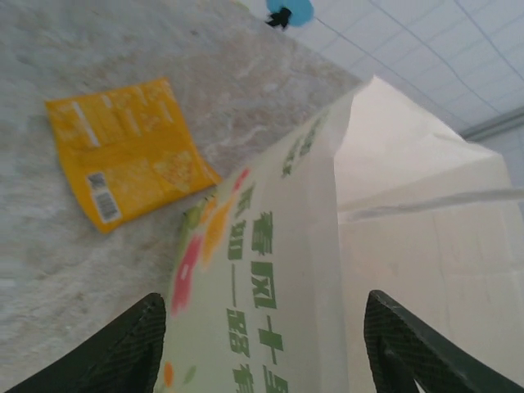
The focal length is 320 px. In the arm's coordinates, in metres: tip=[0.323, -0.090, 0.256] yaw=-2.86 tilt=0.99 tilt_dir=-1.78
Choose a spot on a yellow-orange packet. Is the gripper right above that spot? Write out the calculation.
Yellow-orange packet: at (124, 151)
Where the gripper would land: (105, 312)
Gap right in the image ≈ -0.009 m (as if seen from straight overhead; perspective puts the point's pixel right of the landing spot)
Gap up in the image ≈ 0.150 m
Image right, in the arm's axes = (cos(yaw), sin(yaw)) = (cos(-2.86), sin(-2.86)) = (-0.961, -0.278)
Image up, in the arm's axes = (-sin(yaw), cos(yaw)) = (0.278, -0.961)
Move = gap right × image right + gap up × image up = -0.009 × (-0.961, -0.278) + 0.150 × (0.278, -0.961) = (0.050, -0.142) m
Goal = tip + move = (0.323, -0.090) + (0.050, -0.142) = (0.373, -0.232) m
Distance to move = √(0.050² + (-0.142)²) = 0.151 m
Lined up (within 0.02 m)? 0.151 ≥ 0.02, so no
